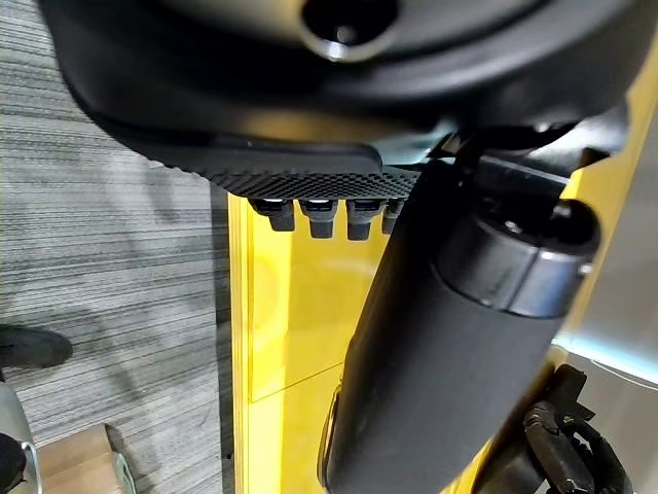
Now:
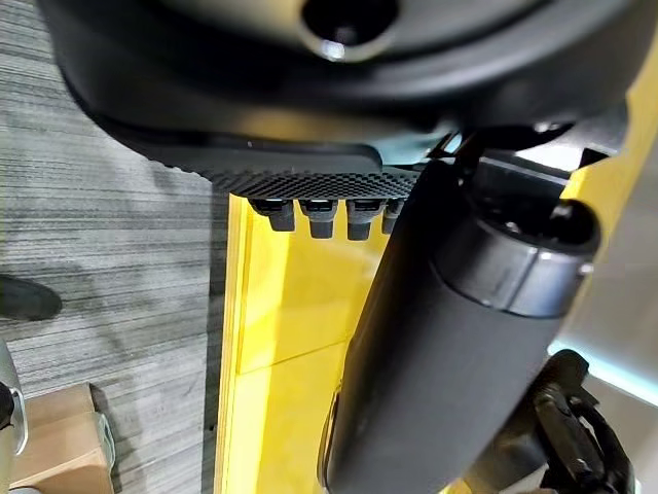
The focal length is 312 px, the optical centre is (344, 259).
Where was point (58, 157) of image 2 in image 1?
[60, 207]
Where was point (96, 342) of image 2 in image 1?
[108, 382]
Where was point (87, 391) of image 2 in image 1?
[103, 432]
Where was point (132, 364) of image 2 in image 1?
[145, 401]
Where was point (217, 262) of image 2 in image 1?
[221, 291]
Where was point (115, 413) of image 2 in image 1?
[132, 450]
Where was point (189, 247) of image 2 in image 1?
[193, 279]
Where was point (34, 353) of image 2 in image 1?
[48, 399]
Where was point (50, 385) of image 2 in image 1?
[66, 429]
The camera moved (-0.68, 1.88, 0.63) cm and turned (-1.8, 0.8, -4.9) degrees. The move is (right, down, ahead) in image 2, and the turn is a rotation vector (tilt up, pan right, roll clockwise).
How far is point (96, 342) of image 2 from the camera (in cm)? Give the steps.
In image 1: (108, 382)
Lens distortion: small
Corrected for the turn = (108, 382) rotated by (1.8, -0.8, 4.9) degrees = (94, 351)
Disparity in y = 351 - 342 = 9 px, too small to triangulate
Estimated depth: about 59.7 cm
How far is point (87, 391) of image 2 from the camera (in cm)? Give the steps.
In image 1: (103, 432)
Lens distortion: small
Corrected for the turn = (103, 432) rotated by (1.8, -0.8, 4.9) degrees = (86, 400)
Disparity in y = 400 - 391 = 9 px, too small to triangulate
Estimated depth: about 57.9 cm
